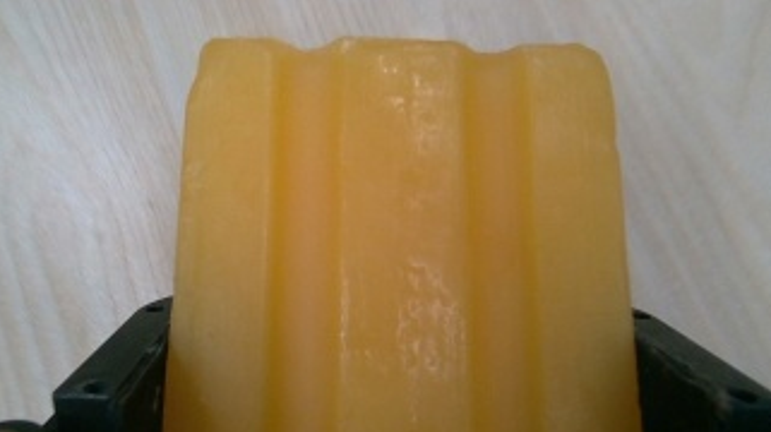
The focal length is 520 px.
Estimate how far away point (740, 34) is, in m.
0.130
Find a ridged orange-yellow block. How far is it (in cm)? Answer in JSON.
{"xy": [402, 430], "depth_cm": 7.3}
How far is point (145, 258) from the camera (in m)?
0.123
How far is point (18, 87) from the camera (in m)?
0.127
